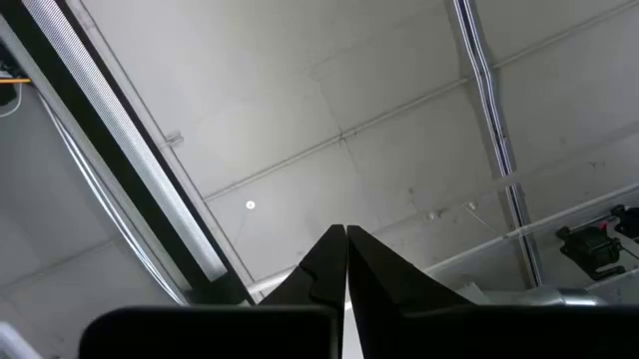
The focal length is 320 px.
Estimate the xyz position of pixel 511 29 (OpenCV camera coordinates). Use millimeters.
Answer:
(848, -670, 1399)

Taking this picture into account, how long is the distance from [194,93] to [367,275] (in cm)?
162.4

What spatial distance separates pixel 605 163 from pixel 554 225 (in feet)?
1.377

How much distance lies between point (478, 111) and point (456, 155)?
0.238 m

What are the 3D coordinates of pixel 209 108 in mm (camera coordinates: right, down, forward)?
(-522, -356, 1547)

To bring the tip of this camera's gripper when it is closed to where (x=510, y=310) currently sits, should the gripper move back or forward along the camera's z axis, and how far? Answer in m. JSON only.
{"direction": "back", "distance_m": 0.074}

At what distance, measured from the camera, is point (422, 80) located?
151.8 centimetres

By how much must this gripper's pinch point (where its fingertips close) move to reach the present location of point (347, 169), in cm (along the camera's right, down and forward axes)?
(14.5, -8.8, 156.9)

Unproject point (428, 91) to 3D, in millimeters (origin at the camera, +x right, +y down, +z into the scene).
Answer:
(532, -437, 1543)

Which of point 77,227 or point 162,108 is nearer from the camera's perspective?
point 162,108

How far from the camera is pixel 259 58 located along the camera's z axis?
1472mm

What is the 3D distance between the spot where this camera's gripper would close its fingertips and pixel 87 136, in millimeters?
1019

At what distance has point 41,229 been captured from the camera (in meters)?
1.699

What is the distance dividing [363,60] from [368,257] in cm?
153.0

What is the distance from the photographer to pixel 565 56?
1.449 m

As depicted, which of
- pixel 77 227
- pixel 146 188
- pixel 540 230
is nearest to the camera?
pixel 146 188

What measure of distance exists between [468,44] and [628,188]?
4.094 feet

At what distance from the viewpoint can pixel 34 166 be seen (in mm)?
1573

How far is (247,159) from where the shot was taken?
1.642 metres

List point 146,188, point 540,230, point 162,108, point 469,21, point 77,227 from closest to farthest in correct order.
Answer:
point 146,188 < point 469,21 < point 162,108 < point 77,227 < point 540,230

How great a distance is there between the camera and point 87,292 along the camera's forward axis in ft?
6.101

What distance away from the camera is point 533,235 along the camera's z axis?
1.878 meters

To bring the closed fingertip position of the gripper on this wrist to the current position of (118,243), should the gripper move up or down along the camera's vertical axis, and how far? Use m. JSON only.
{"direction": "down", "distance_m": 0.317}

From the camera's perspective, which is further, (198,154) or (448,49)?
(198,154)

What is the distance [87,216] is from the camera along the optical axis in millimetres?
1689

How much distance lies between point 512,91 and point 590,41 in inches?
14.37

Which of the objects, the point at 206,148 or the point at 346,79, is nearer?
the point at 346,79
